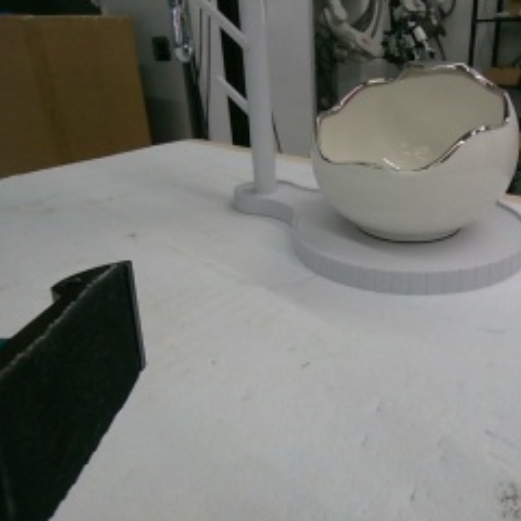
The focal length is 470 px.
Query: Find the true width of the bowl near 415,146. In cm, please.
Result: 12.1 centimetres
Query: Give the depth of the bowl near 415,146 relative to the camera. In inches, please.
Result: 13.9 inches
